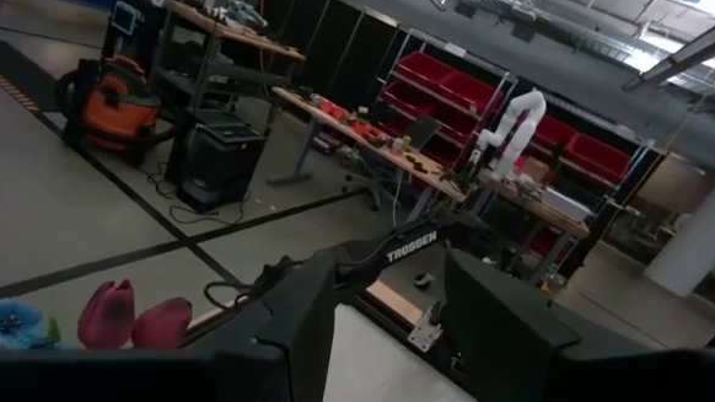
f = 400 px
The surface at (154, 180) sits 9 feet from the camera.
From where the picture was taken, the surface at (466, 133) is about 13 feet away.
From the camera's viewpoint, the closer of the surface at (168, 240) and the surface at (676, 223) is the surface at (168, 240).
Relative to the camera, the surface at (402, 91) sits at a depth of 14 feet.
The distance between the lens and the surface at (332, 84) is 15 feet.
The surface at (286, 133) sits 16 feet from the camera.
